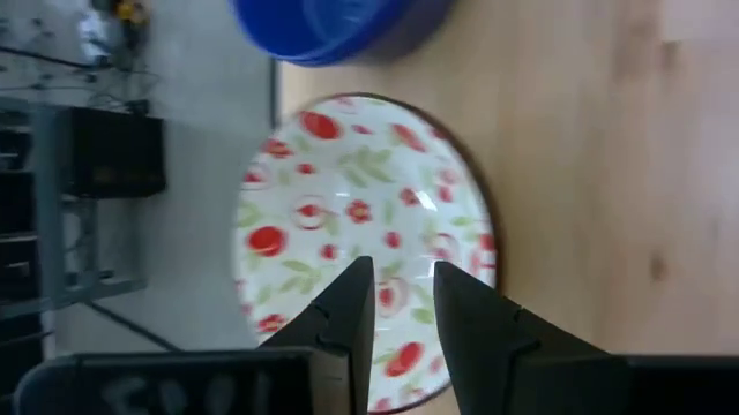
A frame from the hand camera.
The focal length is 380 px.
How far from the camera would you say the spot at pixel (462,374) is?
a) 0.12 meters
b) 0.08 meters
c) 0.05 meters
d) 0.04 meters
b
distance from camera to the spot at pixel (551,383)?
a) 0.01 meters
b) 0.03 meters
c) 0.02 meters
d) 0.05 meters
d
What's the camera depth reading for the spot at pixel (39,89)?
a) 2.95 meters
b) 5.56 meters
a
please estimate depth for the spot at pixel (81,157)
a) 3.23 meters
b) 2.13 meters
b
How far off is the spot at pixel (25,34) from whoever took this picture?
a) 1.48 meters
b) 2.87 meters
c) 5.57 meters
d) 10.82 meters
b
how far is it the spot at pixel (35,85) to the spot at pixel (39,89)
a) 0.03 meters
b) 0.02 meters
a
How far back from the lens is the spot at pixel (35,85)?
a) 5.41 meters
b) 18.45 meters
c) 2.93 meters
d) 9.99 meters
c
the depth at the spot at pixel (591,386)?
a) 0.08 meters
b) 0.04 meters
b
